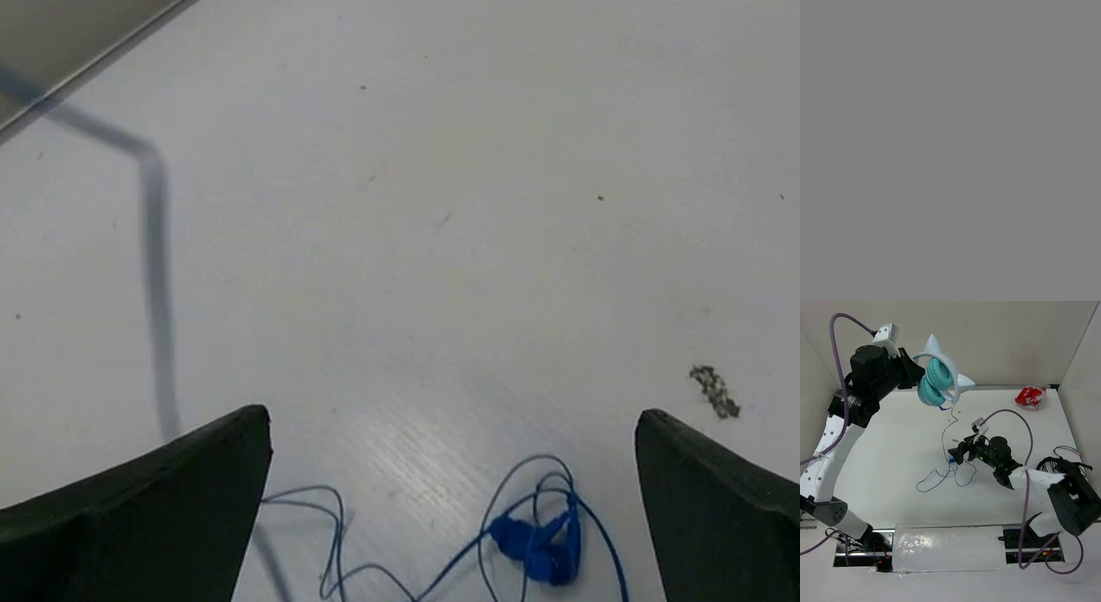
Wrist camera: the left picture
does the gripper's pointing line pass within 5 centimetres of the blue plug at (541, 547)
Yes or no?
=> No
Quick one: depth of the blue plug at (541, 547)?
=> It's roughly 25.8 centimetres from the lens.
